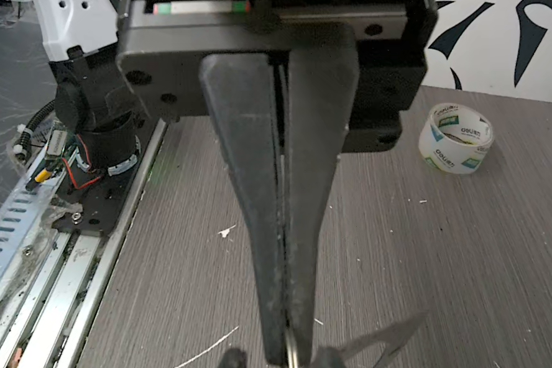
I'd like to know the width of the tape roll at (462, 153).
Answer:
About 8.3 centimeters
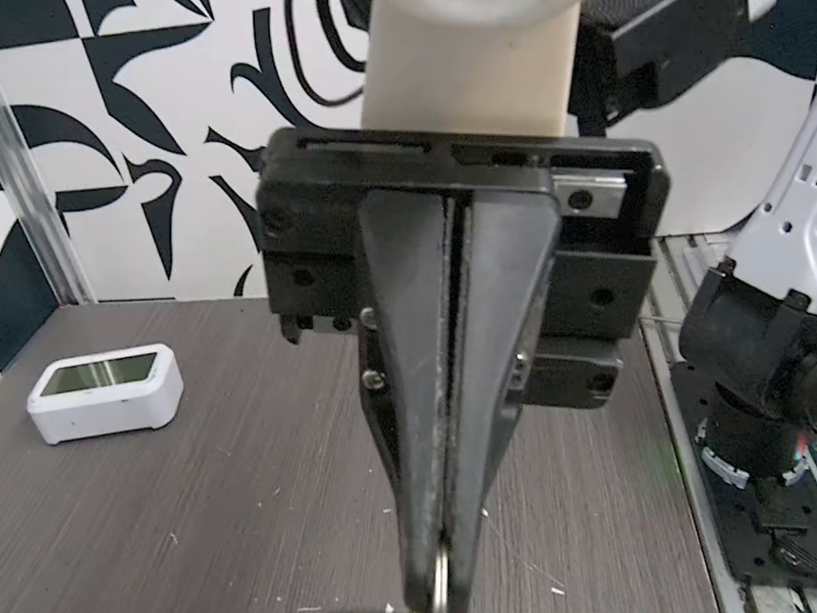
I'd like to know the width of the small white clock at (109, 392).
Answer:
About 8.1 centimeters
